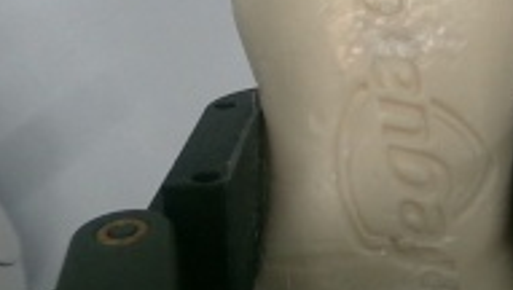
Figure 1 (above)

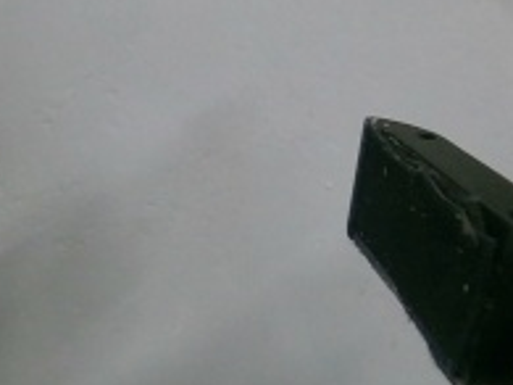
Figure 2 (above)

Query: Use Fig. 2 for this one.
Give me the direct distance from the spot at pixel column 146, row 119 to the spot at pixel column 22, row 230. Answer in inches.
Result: 1.7 in.
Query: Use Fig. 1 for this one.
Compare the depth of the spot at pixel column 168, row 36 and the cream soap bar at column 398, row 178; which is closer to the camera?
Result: The cream soap bar at column 398, row 178.
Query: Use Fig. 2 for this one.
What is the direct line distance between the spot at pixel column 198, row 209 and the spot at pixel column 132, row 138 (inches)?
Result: 1.0 in.
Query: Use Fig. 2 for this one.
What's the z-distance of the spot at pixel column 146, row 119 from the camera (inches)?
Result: 5.7 in.
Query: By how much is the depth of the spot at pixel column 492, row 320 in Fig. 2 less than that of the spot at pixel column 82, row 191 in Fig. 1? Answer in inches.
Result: 4.1 in.
